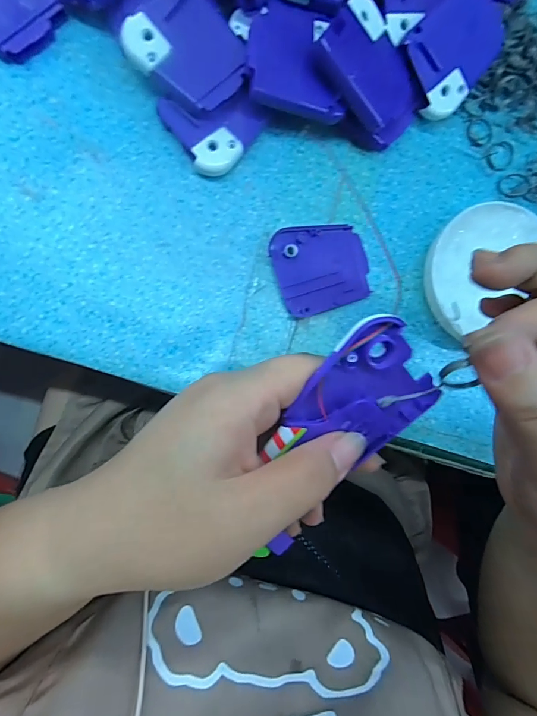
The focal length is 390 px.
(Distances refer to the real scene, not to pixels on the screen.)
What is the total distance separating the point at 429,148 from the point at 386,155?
0.103 feet

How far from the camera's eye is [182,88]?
0.676ft

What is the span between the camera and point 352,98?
0.690 ft

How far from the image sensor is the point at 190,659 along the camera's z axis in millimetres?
194

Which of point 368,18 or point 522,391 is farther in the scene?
point 368,18

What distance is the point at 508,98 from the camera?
0.838 ft

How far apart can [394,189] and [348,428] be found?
0.567 ft

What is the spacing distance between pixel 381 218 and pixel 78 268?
188mm

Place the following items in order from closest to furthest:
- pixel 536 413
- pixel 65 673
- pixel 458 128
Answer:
pixel 536 413
pixel 65 673
pixel 458 128

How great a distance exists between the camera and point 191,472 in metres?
0.128

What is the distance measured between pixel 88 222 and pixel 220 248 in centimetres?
7.6

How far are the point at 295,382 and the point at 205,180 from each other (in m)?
0.152

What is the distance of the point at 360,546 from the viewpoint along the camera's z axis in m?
0.318

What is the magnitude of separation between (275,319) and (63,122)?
0.546ft

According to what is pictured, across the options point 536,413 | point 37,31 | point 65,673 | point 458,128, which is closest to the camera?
point 536,413

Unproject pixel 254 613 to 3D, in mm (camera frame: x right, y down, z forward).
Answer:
(-8, 141, 220)

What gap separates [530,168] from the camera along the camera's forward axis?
260 mm

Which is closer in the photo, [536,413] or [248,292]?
[536,413]

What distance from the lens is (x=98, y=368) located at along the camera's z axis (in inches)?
8.78

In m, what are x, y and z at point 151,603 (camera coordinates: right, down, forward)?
(-0.061, 0.129, 0.208)

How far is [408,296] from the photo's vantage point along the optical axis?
9.93 inches

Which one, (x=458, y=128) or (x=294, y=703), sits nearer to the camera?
(x=294, y=703)

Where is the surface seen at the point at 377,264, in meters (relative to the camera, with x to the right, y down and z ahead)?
(0.070, -0.061, 0.249)
